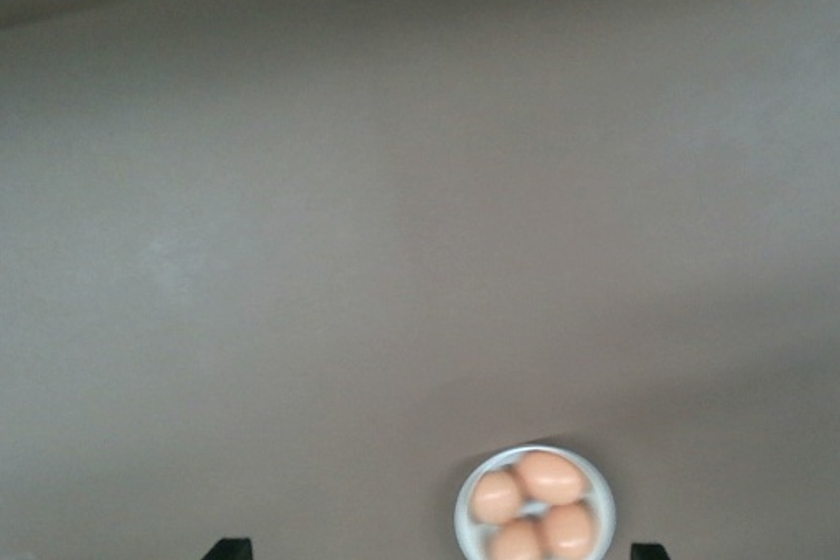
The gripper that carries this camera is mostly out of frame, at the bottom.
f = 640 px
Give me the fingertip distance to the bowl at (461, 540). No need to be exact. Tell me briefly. The fingertips are 37 centimeters from the bowl at (461, 540).
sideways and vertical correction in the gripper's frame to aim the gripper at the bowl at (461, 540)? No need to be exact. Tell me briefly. You'd move 1 centimeter left and 15 centimeters down.
